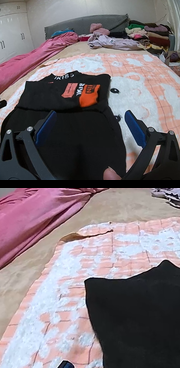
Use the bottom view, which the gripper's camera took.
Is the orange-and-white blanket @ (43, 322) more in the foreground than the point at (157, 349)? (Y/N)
N
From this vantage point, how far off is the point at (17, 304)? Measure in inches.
14.2 in
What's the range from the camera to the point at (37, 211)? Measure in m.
0.693 m
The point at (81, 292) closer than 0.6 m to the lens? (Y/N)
Y
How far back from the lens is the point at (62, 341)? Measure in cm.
26.3 cm
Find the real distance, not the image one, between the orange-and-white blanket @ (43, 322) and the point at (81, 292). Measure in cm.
8.3 cm
